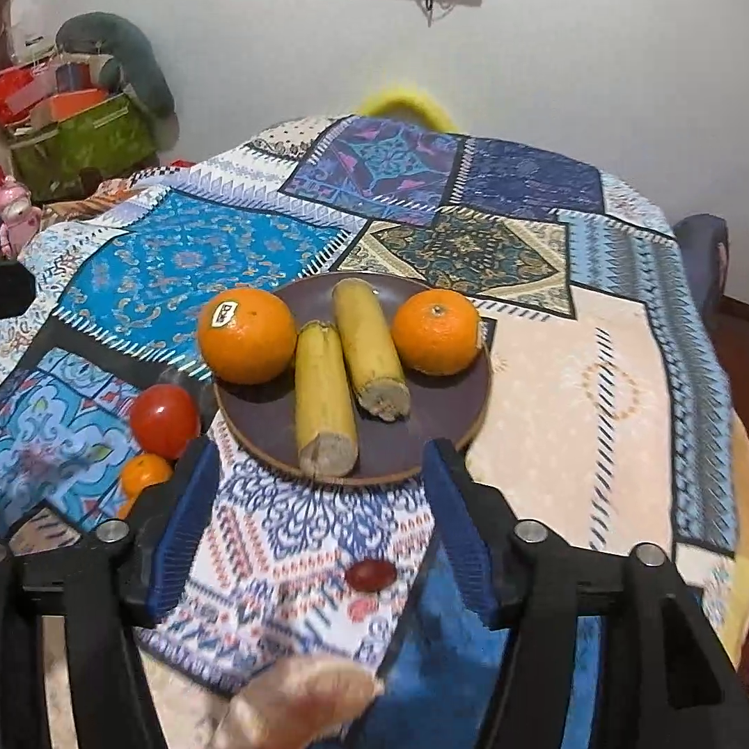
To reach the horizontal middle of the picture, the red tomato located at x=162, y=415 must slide right.
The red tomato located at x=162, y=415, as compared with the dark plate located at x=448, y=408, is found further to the left in the image.
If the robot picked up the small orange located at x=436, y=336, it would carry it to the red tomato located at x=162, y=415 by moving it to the left in the frame.
